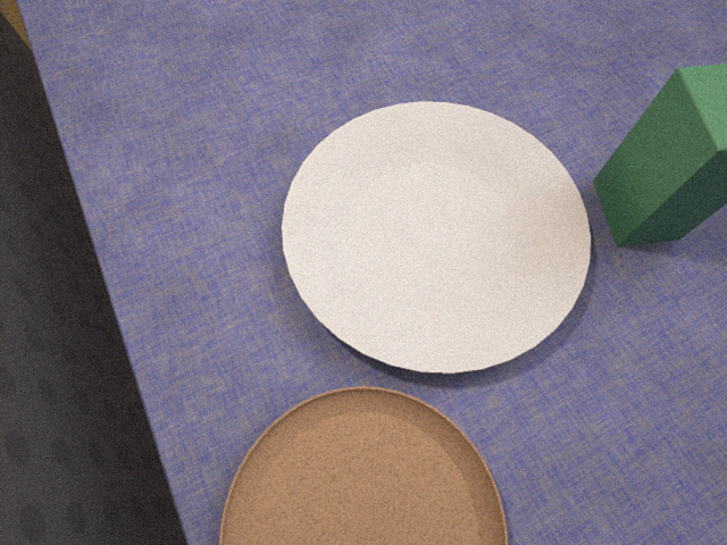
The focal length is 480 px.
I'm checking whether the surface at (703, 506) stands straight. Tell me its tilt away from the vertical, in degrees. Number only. 90
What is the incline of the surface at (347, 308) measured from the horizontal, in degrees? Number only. 25
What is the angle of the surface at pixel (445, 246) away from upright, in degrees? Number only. 90
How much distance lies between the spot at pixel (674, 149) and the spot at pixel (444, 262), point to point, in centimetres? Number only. 16.4
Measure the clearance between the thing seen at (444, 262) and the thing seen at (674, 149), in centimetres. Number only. 2.7
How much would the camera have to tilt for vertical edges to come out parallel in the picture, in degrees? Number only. 67
